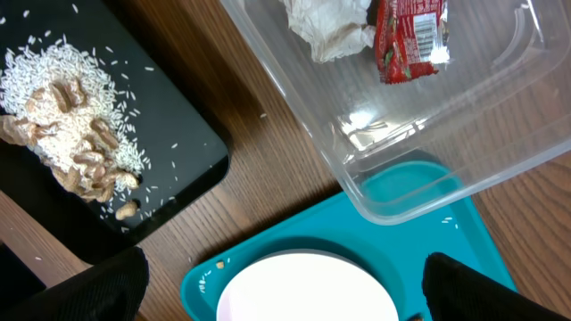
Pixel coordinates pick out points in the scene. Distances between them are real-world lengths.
The point at (231, 218) from the point at (144, 25), distance? No need to be exact.
188 mm.
i need the depth for the point at (144, 25)
No need to be exact.
238 mm.
Would you say the point at (231, 218) is behind the point at (120, 30), depth-wise, from the camera's view? Reply YES or NO.
YES.
So how far away from us is the point at (456, 97) in this picture? No need to be exact.
234 mm.
Camera distance of the point at (500, 127)? No need to be exact.
240 mm.
distance camera the point at (103, 267)
No need to be exact.
76 mm.
Range to the point at (128, 20)? No need to be exact.
237 mm.
how far is the point at (128, 20) from the point at (456, 97) in real life
No need to be exact.
276 mm.
